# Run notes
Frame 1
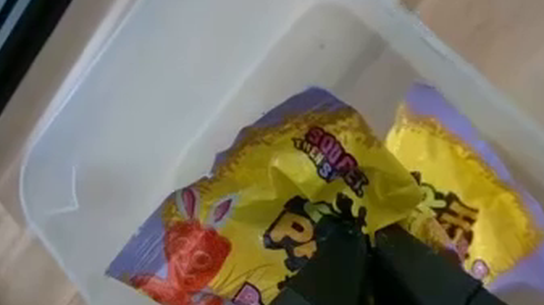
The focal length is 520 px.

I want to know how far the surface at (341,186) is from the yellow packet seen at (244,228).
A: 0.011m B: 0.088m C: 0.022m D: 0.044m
C

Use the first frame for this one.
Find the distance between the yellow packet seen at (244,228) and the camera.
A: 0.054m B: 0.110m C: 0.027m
B

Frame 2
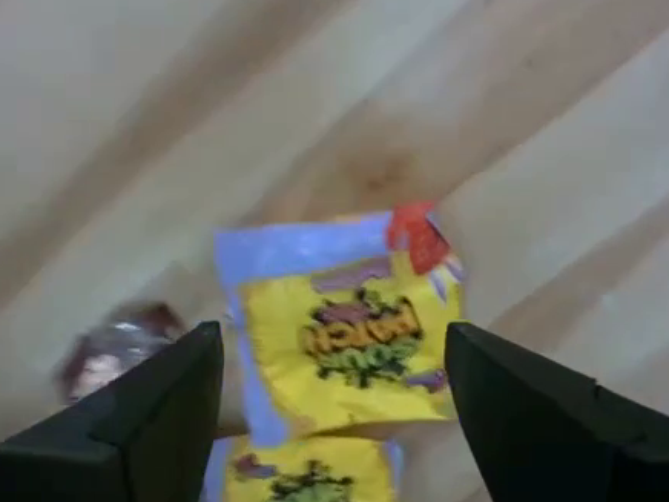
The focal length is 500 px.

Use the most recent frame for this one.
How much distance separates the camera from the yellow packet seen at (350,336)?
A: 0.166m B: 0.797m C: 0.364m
A

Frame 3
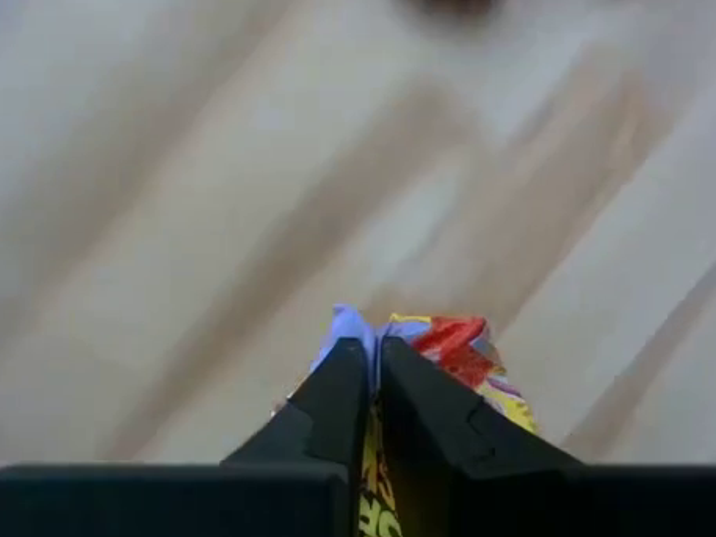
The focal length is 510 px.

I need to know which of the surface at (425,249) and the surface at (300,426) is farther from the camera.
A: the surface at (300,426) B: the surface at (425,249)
B

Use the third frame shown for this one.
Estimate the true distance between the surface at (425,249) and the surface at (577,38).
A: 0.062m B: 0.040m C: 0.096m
C

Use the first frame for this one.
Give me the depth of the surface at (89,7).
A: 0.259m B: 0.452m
A

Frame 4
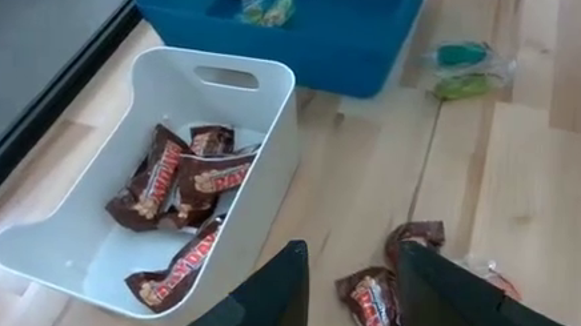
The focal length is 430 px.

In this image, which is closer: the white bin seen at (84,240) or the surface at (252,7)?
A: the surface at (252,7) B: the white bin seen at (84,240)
B

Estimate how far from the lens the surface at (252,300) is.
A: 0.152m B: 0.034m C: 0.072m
C

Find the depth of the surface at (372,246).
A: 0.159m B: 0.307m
B

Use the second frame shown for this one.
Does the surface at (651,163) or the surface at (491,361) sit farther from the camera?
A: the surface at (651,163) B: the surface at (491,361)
A

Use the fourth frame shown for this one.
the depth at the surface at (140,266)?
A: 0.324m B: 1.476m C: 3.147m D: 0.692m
A

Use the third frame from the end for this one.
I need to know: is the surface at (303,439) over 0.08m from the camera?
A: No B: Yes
B

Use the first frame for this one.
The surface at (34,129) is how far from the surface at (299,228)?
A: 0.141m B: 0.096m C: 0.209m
C

